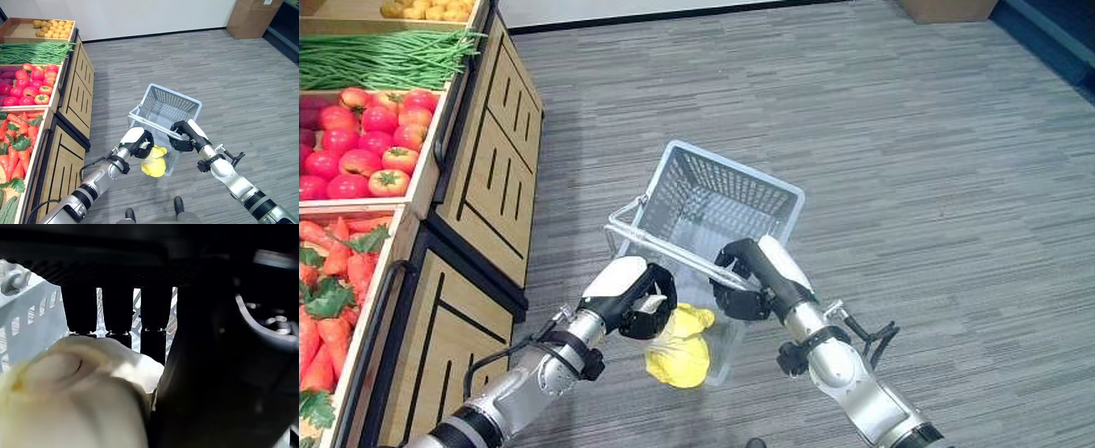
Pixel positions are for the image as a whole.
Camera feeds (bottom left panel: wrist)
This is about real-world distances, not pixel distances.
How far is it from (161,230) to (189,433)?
5.3 cm

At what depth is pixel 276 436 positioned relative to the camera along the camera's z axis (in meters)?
0.067

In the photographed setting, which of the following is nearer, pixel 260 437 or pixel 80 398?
pixel 260 437

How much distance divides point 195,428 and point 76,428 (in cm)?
4.2

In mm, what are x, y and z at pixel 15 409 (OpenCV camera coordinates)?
(-52, 28, 91)

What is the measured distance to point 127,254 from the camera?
0.059 m

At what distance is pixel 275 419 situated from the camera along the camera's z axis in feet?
0.203

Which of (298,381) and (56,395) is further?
(56,395)

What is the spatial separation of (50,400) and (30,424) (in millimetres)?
11

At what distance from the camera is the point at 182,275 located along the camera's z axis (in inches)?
2.55

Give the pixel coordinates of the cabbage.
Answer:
(68, 442)

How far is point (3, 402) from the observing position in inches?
3.75

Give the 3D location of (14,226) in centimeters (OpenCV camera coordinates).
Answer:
(-2.8, -2.3, 5.1)

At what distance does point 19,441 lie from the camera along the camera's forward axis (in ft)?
0.283

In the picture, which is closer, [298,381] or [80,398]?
[298,381]

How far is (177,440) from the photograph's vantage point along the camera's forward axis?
0.238 ft

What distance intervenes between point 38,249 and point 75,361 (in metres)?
0.049

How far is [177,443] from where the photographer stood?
2.88 inches
